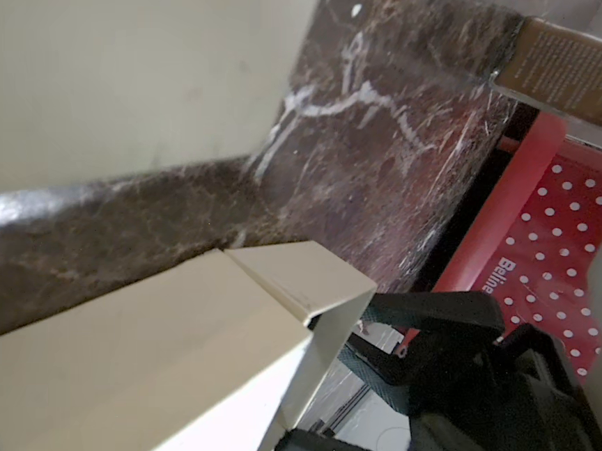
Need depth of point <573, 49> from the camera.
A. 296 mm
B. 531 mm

A

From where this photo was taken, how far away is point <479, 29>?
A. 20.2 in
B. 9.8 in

B

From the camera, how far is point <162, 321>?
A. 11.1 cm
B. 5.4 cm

A

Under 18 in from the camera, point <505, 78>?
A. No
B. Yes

B

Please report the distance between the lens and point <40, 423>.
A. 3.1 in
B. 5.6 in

A

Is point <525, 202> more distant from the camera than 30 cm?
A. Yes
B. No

A

